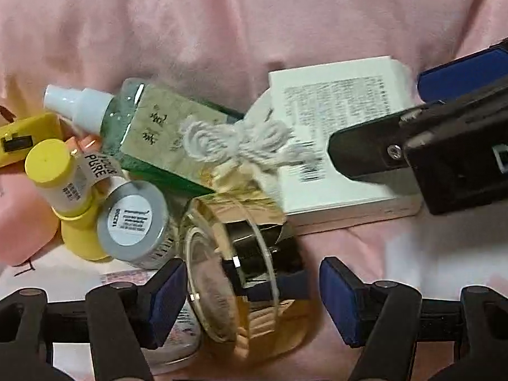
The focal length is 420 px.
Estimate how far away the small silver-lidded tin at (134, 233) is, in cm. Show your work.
Actual size ≈ 4.1 cm
Edge pixels: (127, 181), (140, 267)
Size in the image = √((140 − 127)² + (267 − 181)²) = 87 px
Depth = focal length × actual size ÷ size in the image = 420 × 4.1 ÷ 87 = 19.8 cm
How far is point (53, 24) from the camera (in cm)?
19.2
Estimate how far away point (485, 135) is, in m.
0.078
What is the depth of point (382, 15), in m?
0.162
